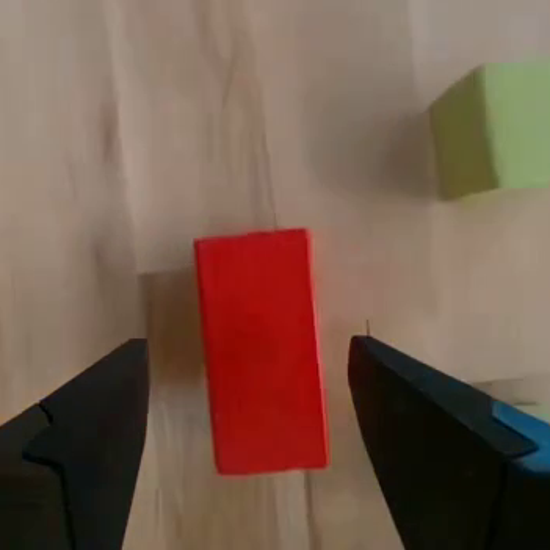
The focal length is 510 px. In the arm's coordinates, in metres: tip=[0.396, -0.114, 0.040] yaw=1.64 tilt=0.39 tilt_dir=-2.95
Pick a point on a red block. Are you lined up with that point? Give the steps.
Red block: at (254, 268)
Going straight down, the gripper lands at: (253, 345)
Offset right in the picture ≈ 0.000 m
Offset up in the picture ≈ 0.020 m
Picture right, in the arm's axes = (cos(yaw), sin(yaw)) = (cos(1.64), sin(1.64)) = (-0.069, 0.998)
Picture up, in the arm's axes = (-sin(yaw), cos(yaw)) = (-0.998, -0.069)
Move = offset right · picture right + offset up · picture up = 0.000 · (-0.069, 0.998) + 0.020 · (-0.998, -0.069) = (-0.020, -0.001) m
New position = tip + move = (0.396, -0.114) + (-0.020, -0.001) = (0.376, -0.115) m
Distance to move = √((-0.020)² + (-0.001)²) = 0.02002 m
Lined up (within 0.02 m)? 0.02002 ≥ 0.02, so no
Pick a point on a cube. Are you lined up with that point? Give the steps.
Cube: at (522, 130)
Going straight down, the gripper lands at: (253, 345)
Offset right in the picture ≈ 0.067 m
Offset up in the picture ≈ 0.055 m
Picture right, in the arm's axes = (cos(yaw), sin(yaw)) = (cos(1.64), sin(1.64)) = (-0.069, 0.998)
Picture up, in the arm's axes = (-sin(yaw), cos(yaw)) = (-0.998, -0.069)
Move = offset right · picture right + offset up · picture up = 0.067 · (-0.069, 0.998) + 0.055 · (-0.998, -0.069) = (-0.060, 0.063) m
New position = tip + move = (0.396, -0.114) + (-0.060, 0.063) = (0.336, -0.051) m
Distance to move = √((-0.060)² + 0.063²) = 0.087 m
Lined up (within 0.02 m)? 0.087 ≥ 0.02, so no
